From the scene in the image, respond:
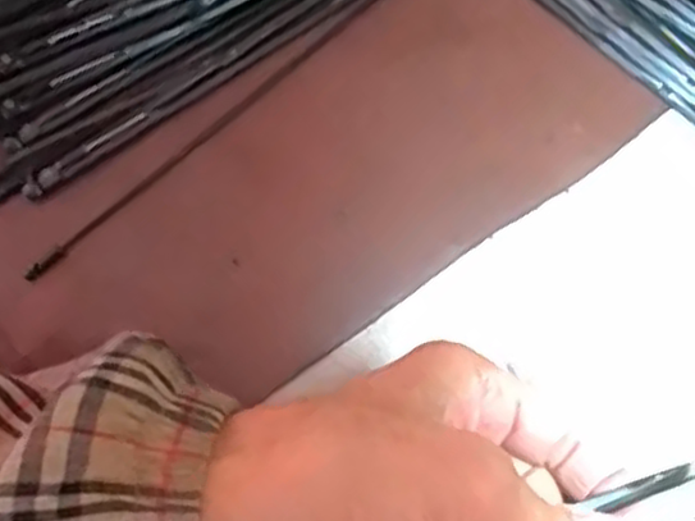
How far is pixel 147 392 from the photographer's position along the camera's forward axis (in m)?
0.212

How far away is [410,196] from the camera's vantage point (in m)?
0.334

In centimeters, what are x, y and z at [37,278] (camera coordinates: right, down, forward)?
(-11.5, 0.7, 31.4)

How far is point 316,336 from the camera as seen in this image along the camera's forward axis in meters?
0.316

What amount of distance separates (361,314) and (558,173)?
3.78 inches

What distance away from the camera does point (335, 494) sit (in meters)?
0.201

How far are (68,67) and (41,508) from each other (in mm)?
192

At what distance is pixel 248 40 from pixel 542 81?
118 mm

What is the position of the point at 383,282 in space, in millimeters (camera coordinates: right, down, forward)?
(13, 8, 324)

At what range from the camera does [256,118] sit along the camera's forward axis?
34.0 centimetres

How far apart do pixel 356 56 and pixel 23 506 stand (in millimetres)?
223

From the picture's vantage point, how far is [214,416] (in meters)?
0.220

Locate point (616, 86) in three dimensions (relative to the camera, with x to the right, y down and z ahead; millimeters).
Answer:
(107, -69, 350)

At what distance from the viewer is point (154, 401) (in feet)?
0.692

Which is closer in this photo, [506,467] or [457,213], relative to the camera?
[506,467]

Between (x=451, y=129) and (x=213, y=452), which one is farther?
(x=451, y=129)

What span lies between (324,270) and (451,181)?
0.201 feet

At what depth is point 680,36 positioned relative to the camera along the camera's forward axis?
0.352 meters

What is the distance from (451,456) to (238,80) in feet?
0.629

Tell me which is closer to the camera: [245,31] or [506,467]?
[506,467]

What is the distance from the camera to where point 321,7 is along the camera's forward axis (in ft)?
1.157
